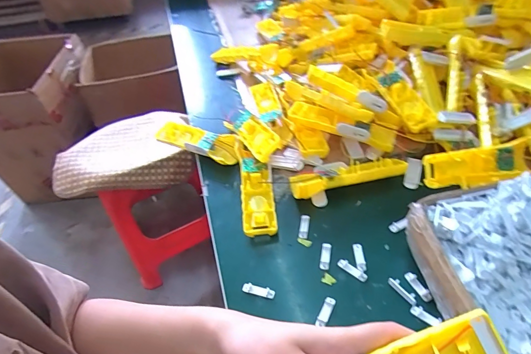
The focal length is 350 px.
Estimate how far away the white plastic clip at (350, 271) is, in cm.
42.3
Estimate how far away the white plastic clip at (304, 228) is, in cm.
46.9
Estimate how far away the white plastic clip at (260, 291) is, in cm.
40.9
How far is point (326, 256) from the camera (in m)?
0.435
